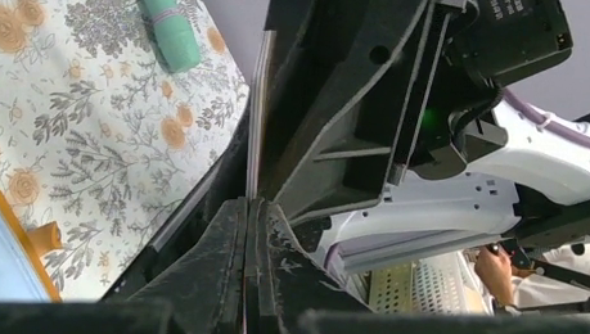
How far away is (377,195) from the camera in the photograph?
9.30 inches

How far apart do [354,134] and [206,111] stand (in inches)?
19.47

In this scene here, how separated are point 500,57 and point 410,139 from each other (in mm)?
80

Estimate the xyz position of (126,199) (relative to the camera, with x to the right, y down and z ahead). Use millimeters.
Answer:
(-164, 32, 528)

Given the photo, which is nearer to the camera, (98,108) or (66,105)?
(66,105)

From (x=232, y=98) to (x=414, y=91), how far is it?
21.61 inches

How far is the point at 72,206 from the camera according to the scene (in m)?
0.465

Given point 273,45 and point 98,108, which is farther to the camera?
point 98,108

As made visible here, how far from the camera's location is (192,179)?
63.4 centimetres

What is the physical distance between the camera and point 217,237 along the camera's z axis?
111mm

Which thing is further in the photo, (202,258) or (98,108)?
(98,108)

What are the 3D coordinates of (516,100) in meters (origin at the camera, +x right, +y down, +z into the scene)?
(0.161, -0.049, 0.412)

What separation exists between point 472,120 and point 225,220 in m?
0.270

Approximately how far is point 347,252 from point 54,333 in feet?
2.994

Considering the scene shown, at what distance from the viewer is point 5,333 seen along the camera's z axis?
3.1 cm

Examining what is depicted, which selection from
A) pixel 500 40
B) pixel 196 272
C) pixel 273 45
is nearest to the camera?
pixel 196 272

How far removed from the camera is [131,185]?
539 mm

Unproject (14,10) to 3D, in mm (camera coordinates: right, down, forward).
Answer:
(-250, -139, 469)

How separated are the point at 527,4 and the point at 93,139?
0.390 meters

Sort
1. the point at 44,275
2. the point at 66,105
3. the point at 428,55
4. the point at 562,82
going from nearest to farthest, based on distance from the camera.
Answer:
the point at 428,55 → the point at 44,275 → the point at 66,105 → the point at 562,82

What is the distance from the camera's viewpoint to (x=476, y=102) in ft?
1.113

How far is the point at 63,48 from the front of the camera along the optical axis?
51.1 cm

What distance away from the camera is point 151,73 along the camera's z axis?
0.623m
